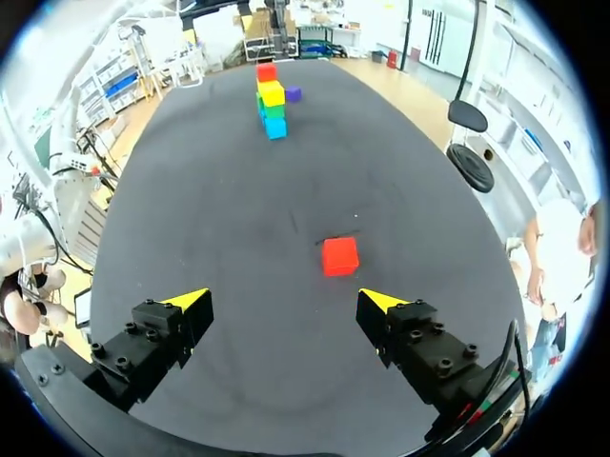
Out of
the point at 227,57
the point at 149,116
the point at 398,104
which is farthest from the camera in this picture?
the point at 227,57

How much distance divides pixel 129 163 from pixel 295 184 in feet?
1.302

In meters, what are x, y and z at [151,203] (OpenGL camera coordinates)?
(-0.228, 0.030, -0.268)

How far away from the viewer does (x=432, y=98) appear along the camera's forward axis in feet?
7.261

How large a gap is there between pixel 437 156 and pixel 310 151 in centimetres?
25.5

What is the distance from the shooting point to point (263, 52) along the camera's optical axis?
104.00 inches

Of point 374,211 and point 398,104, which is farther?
point 398,104

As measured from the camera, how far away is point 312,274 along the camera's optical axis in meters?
0.204

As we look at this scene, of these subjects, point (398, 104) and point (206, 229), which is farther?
point (398, 104)

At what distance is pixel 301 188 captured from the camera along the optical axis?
26.7 cm

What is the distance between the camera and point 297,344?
0.546 ft

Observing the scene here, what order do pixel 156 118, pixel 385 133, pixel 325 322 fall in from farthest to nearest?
pixel 156 118, pixel 385 133, pixel 325 322

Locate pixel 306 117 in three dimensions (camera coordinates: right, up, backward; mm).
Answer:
(28, 210, -367)

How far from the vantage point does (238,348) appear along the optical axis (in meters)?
0.164

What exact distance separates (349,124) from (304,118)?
0.090 m

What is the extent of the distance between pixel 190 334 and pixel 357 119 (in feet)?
1.422

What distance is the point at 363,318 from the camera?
9.1 centimetres

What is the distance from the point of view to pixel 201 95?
0.488m

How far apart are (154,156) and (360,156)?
15.79 inches

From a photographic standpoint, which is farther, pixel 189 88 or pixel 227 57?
pixel 227 57

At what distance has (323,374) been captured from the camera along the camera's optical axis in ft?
0.486

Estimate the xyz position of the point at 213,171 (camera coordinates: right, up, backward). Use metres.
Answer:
(-0.125, 0.079, -0.294)

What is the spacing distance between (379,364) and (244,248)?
0.634ft
